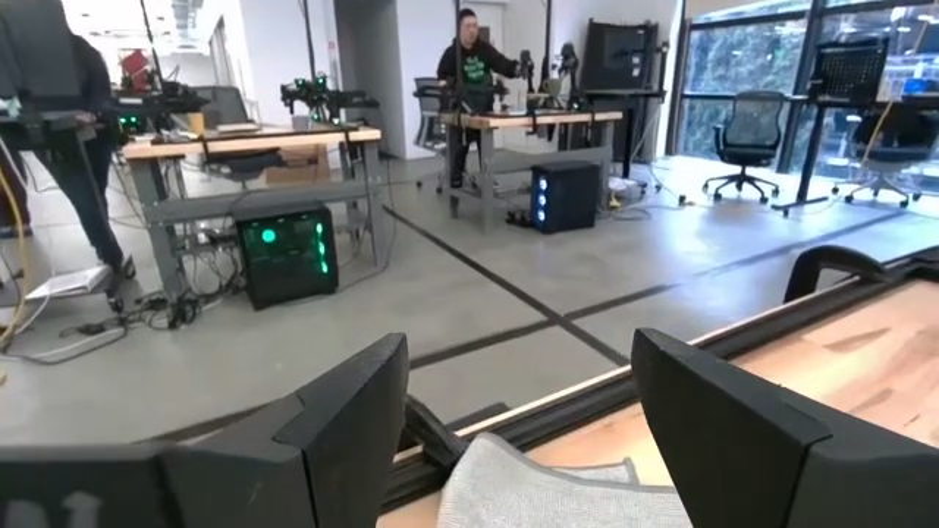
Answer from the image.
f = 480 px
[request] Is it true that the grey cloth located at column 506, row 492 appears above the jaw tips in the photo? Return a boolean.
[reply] false
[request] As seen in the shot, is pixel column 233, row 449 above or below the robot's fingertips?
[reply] below
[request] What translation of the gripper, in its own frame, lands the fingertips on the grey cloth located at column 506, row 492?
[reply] 9 millimeters to the right, 173 millimeters down, 130 millimeters forward
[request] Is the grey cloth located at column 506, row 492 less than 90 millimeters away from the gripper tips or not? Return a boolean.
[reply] false
